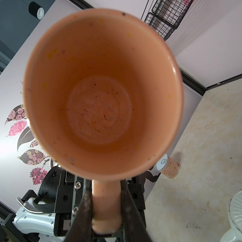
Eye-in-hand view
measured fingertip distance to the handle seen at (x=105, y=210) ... 1.3 cm
